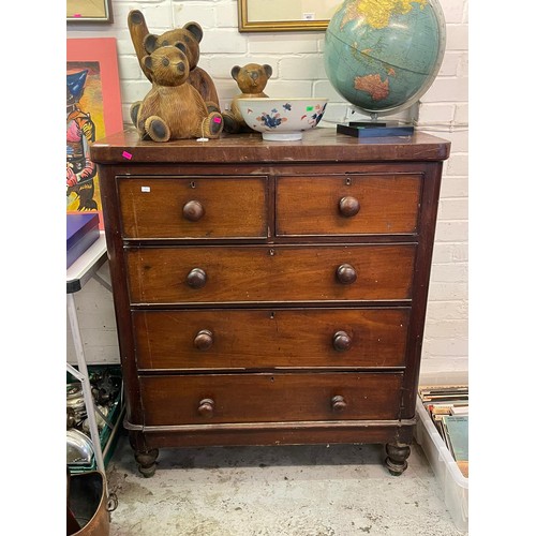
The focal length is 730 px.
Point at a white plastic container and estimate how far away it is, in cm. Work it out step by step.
Location: (444, 469)
Edge pixels: (417, 399), (467, 529)
Span in the image = √((467 − 417)² + (529 − 399)²) = 139 px
Physical span ≈ 43.8 cm
Distance from the camera = focal length × physical span ÷ span in the image = 730 × 43.8 ÷ 139 = 230.0 cm
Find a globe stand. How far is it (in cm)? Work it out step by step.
Location: (374, 129)
Edge pixels: (337, 128), (413, 129)
Span in the image = √((413 − 337)² + (129 − 128)²) = 76 px
Physical span ≈ 22.3 cm
Distance from the camera = focal length × physical span ÷ span in the image = 730 × 22.3 ÷ 76 = 214.2 cm
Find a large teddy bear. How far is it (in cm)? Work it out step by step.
Location: (174, 39)
Edge pixels: (129, 13), (219, 101)
Span in the image = √((219 − 129)² + (101 − 13)²) = 126 px
Physical span ≈ 37.9 cm
Distance from the camera = focal length × physical span ÷ span in the image = 730 × 37.9 ÷ 126 = 219.6 cm
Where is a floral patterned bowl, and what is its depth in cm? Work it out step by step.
Location: (282, 116)
Edge pixels: (242, 116), (323, 114)
Span in the image = √((323 − 242)² + (116 − 114)²) = 81 px
Physical span ≈ 22.7 cm
Distance from the camera = focal length × physical span ÷ span in the image = 730 × 22.7 ÷ 81 = 204.6 cm
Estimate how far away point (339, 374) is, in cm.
224.3
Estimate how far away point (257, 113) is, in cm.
205.3
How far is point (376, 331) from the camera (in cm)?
219.6
